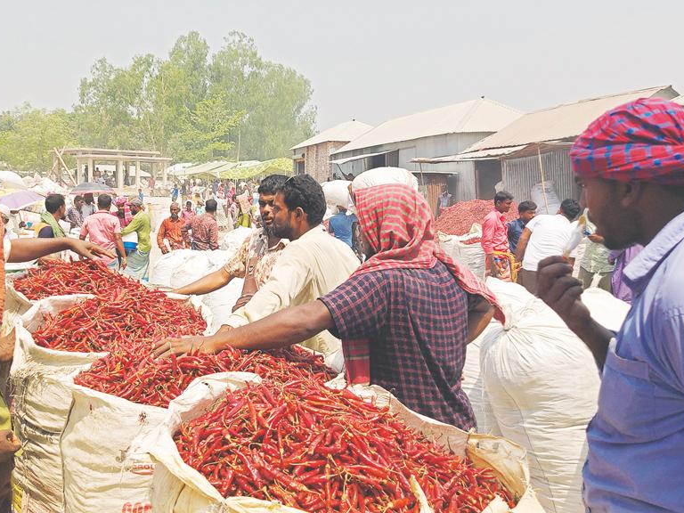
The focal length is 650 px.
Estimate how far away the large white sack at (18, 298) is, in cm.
415.6
